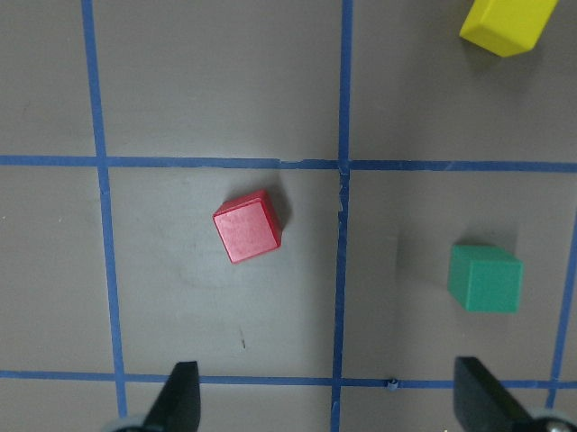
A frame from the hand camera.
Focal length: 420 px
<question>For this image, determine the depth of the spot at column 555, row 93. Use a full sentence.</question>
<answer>Seen from the camera, the spot at column 555, row 93 lies at a depth of 0.392 metres.</answer>
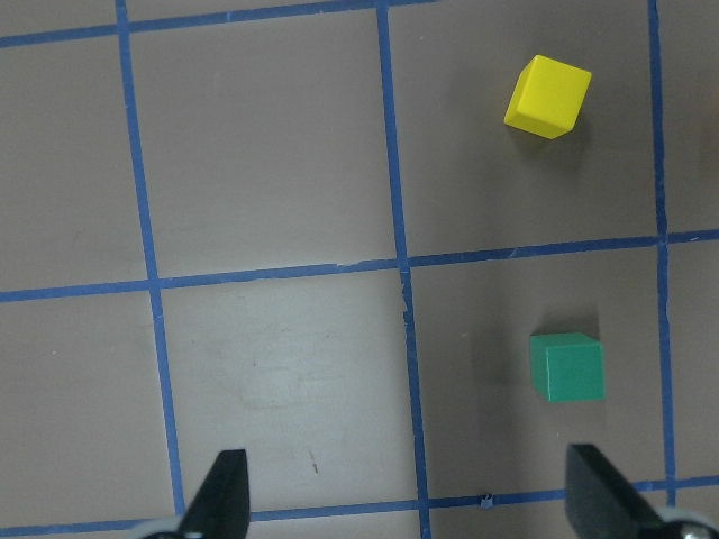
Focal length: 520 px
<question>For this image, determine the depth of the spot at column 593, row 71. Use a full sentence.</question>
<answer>Seen from the camera, the spot at column 593, row 71 lies at a depth of 0.472 metres.</answer>
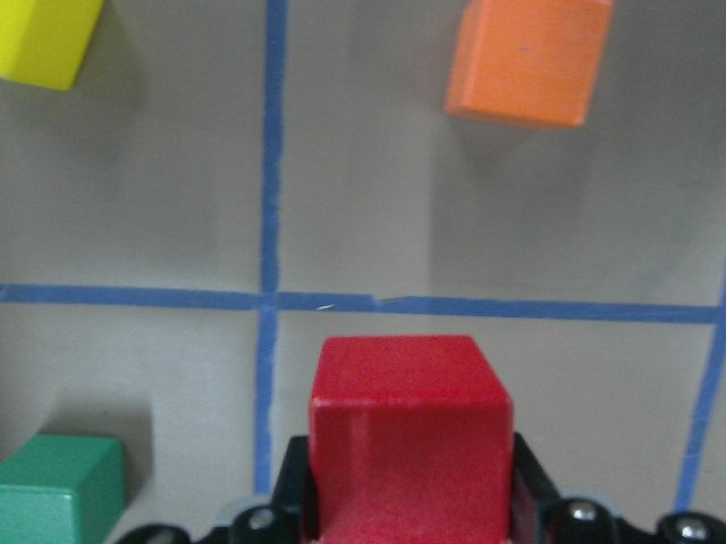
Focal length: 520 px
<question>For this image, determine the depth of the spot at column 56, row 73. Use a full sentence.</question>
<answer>Seen from the camera, the spot at column 56, row 73 lies at a depth of 0.228 metres.</answer>
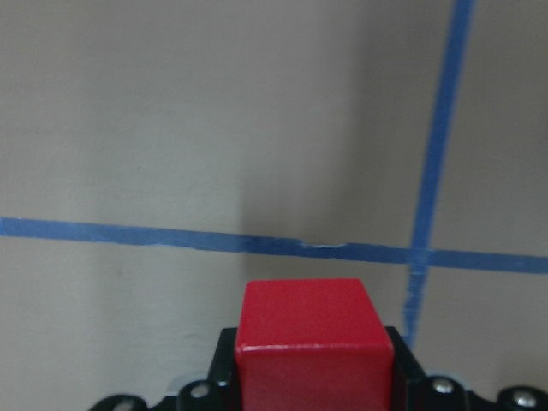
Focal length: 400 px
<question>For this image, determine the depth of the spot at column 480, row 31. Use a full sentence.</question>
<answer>Seen from the camera, the spot at column 480, row 31 lies at a depth of 0.210 metres.</answer>
